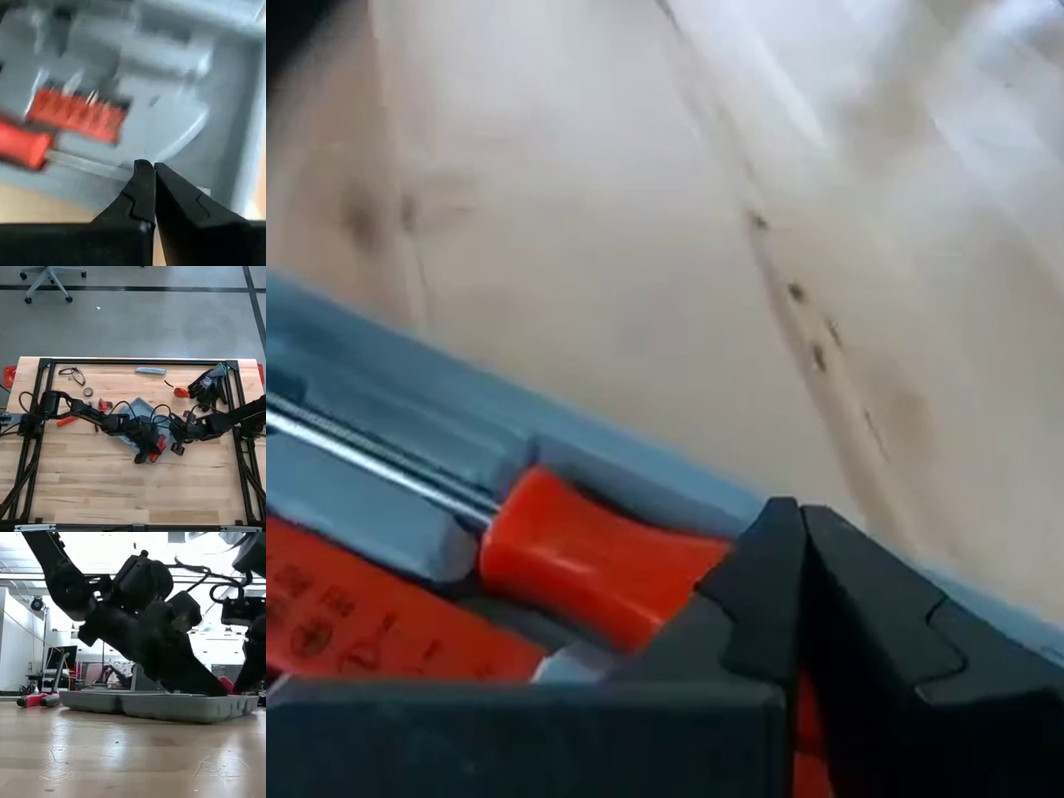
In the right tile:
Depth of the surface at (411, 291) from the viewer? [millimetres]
About 161 millimetres.
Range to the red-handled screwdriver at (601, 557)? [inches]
About 4.2 inches.
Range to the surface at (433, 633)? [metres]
About 0.101 metres.
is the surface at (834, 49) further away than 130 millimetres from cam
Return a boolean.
True
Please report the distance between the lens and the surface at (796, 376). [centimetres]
About 16.4 centimetres.
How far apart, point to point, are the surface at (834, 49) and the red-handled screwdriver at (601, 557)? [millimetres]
About 225 millimetres.
